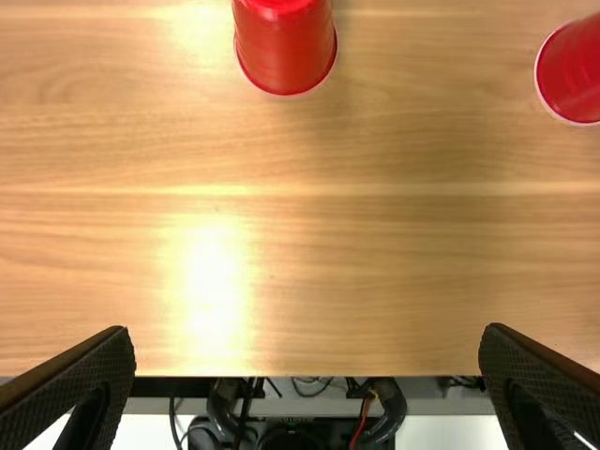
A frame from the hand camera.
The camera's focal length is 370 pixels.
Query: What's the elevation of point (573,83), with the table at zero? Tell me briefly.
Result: Relative to the table, the height of point (573,83) is 2.9 centimeters.
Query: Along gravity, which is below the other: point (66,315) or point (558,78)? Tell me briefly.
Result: Of point (66,315) and point (558,78), point (66,315) is lower.
